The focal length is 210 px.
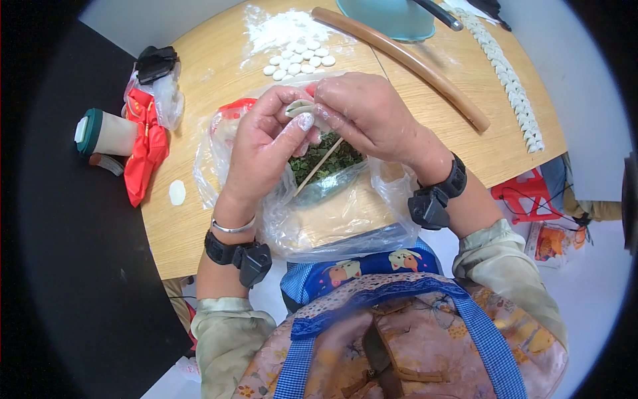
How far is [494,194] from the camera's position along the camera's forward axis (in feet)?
3.28

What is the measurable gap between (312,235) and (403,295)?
0.15 metres

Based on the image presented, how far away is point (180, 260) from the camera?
1.052 ft

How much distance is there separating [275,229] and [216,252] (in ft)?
0.28

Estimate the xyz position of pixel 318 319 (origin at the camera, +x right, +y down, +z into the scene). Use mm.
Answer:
(-12, 147, 231)

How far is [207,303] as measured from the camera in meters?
0.24

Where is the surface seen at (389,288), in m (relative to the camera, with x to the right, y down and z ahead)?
(0.073, 0.100, 0.223)

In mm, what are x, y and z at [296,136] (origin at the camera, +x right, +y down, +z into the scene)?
(-28, -61, 175)

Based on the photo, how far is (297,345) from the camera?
0.628ft

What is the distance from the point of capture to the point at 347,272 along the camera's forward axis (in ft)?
1.21

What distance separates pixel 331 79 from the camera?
146 mm

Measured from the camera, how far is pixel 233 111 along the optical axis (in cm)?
22.1

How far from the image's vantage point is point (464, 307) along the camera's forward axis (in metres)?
0.17

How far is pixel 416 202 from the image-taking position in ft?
0.71

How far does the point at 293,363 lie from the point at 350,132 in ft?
0.79

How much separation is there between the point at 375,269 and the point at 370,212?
0.442 ft

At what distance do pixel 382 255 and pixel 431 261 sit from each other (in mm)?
125
